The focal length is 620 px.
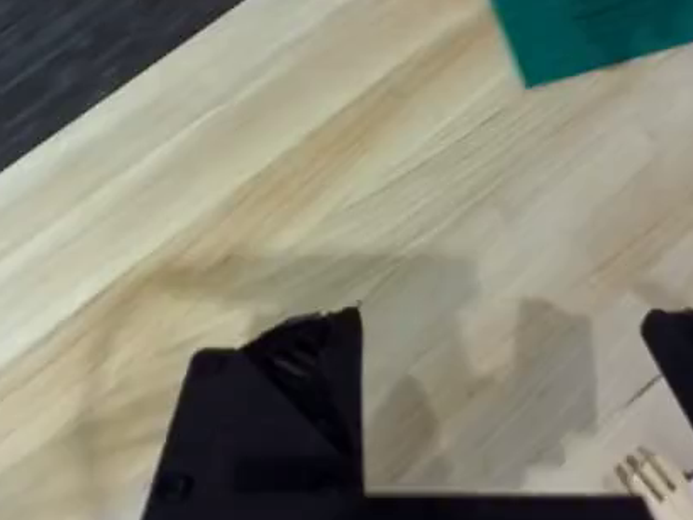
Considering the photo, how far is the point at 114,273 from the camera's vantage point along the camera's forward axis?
338 millimetres

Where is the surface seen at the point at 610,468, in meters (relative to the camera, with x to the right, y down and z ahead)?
(0.143, 0.112, 0.325)

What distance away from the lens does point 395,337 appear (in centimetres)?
33.5

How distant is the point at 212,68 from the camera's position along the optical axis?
0.360 m

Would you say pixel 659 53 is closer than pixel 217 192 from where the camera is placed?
No

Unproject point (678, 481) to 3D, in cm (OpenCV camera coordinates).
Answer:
(17.2, 11.5, 31.0)

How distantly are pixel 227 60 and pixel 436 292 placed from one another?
0.587 feet

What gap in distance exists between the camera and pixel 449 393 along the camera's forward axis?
331 millimetres

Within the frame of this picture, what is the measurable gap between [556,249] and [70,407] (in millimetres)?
277

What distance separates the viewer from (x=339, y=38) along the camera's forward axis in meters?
0.366

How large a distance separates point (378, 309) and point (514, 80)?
0.158 metres

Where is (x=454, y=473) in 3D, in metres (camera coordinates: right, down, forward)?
(0.058, 0.114, 0.323)

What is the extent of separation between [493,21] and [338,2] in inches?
3.68

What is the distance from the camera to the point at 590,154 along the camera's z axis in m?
0.357

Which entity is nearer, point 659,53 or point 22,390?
point 22,390

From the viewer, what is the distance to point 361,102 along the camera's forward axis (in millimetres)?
359

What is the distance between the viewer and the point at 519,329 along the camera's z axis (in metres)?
0.338

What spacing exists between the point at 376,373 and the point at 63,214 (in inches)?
7.55

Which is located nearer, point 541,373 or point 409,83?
point 541,373

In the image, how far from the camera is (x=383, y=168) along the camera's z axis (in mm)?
352

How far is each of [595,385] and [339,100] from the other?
0.215 m
